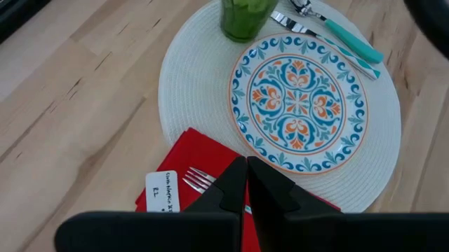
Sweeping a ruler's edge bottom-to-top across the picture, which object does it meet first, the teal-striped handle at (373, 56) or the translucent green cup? the teal-striped handle
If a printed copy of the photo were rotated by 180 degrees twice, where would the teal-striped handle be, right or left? right
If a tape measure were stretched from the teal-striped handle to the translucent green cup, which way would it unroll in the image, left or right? left
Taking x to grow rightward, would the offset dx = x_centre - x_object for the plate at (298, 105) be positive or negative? negative
